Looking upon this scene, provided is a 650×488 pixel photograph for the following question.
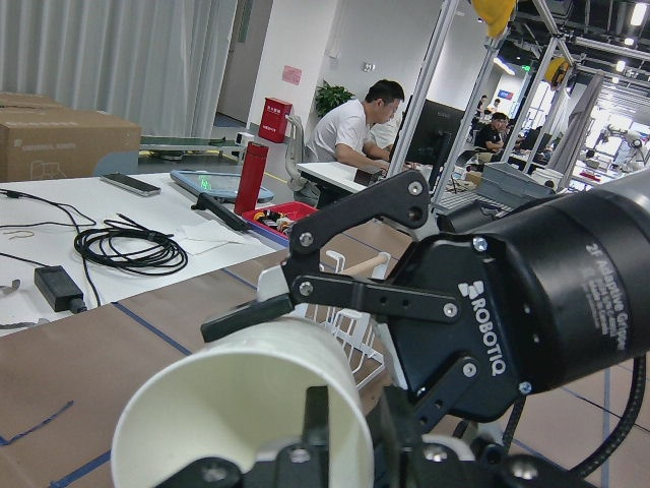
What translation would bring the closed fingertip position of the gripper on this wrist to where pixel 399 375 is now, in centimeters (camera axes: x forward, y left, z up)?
(2.9, -1.7, 0.5)

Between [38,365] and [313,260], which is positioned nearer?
[313,260]

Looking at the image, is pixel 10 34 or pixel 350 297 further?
pixel 10 34

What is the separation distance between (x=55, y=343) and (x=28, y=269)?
34.1cm

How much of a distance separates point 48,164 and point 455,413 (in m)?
3.046

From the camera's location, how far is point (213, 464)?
4.13 inches

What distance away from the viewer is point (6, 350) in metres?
0.571

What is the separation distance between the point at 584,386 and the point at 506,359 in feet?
2.788

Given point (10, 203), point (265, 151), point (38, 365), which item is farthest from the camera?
point (265, 151)

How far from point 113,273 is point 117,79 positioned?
11.173 ft

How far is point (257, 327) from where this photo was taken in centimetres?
18.4

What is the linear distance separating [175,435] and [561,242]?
0.170 metres

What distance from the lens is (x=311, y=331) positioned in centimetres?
19.5

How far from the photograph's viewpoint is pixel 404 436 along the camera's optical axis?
0.125 metres

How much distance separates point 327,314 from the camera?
800 mm

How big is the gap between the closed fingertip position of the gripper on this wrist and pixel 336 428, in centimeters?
2.4

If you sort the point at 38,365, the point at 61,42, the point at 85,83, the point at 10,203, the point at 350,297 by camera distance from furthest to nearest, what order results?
the point at 85,83, the point at 61,42, the point at 10,203, the point at 38,365, the point at 350,297

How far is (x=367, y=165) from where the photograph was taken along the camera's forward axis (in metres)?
2.598

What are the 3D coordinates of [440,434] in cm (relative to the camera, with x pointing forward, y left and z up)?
(43.1, -10.3, -17.3)

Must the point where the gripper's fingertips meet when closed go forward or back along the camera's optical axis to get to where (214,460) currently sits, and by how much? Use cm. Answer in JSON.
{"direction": "back", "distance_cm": 5.4}

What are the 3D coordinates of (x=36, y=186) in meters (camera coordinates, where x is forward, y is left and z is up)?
(1.216, 0.754, 0.154)

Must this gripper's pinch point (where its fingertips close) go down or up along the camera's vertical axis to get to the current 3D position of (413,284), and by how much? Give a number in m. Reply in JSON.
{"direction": "up", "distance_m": 0.042}

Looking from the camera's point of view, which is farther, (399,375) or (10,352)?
(10,352)

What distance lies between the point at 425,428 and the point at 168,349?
551mm

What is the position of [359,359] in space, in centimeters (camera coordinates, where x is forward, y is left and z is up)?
(76.2, -5.1, -18.3)

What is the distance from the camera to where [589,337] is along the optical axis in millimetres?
171

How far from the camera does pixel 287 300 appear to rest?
18.1 centimetres
